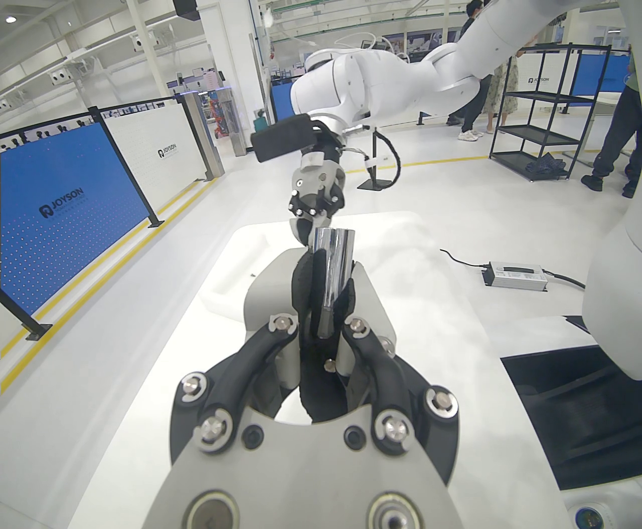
For the log: distance between the surface at column 181, row 86 and the surface at column 286, row 136? (Unit: metres) Leave out the unit.
Answer: 5.73
For the log: distance between the surface at column 563, row 126 and the surface at column 384, row 408? (Unit: metres) Leave out the unit.
Answer: 5.20
For the log: distance between the surface at column 54, row 321 and the surface at column 188, row 320? (Unit: metres) Leave out the unit.
Answer: 1.91
